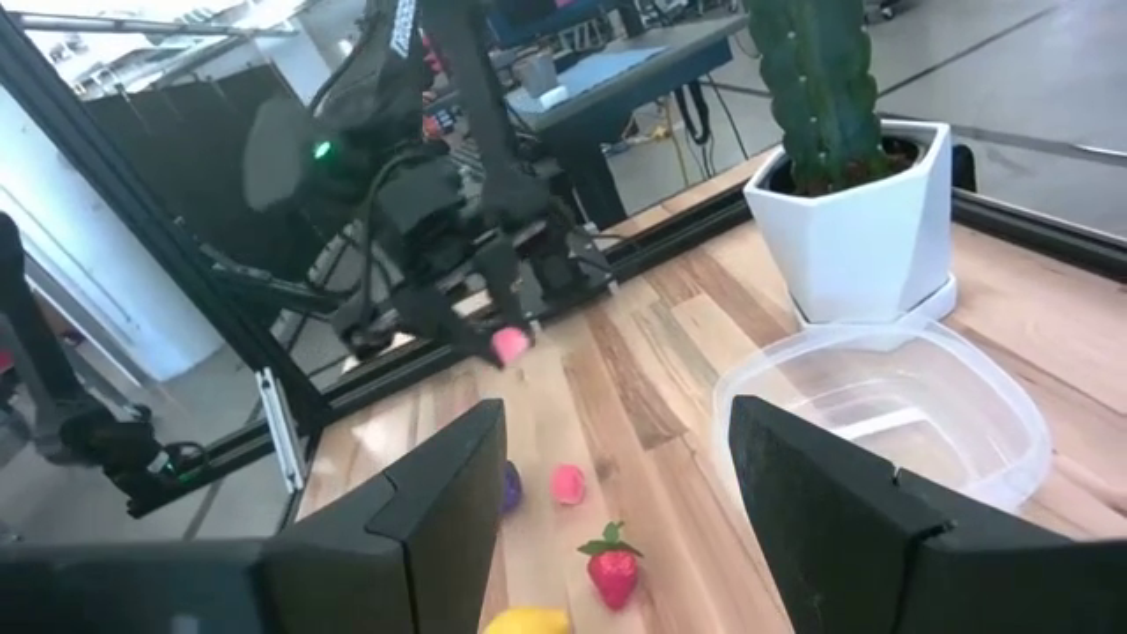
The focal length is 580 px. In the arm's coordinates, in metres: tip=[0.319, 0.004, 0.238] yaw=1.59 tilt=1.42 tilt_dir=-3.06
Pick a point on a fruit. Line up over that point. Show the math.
Fruit: pixel (511, 346)
Going straight down, the gripper lands: below the picture
Error right in the picture ≈ -0.097 m
Error up in the picture ≈ 0.251 m
Picture right, in the arm's axes = (cos(yaw), sin(yaw)) = (cos(1.59), sin(1.59)) = (-0.019, 1.000)
Picture up, in the arm's axes = (-sin(yaw), cos(yaw)) = (-1.000, -0.019)
Move = error right × picture right + error up × picture up = -0.097 × (-0.019, 1.000) + 0.251 × (-1.000, -0.019) = (-0.249, -0.102) m
Target = tip + move = (0.319, 0.004) + (-0.249, -0.102) = (0.070, -0.098) m
Distance to move = √((-0.249)² + (-0.102)²) = 0.269 m
Lined up to begin with (within 0.02 m)? 0.269 ≥ 0.02, so no
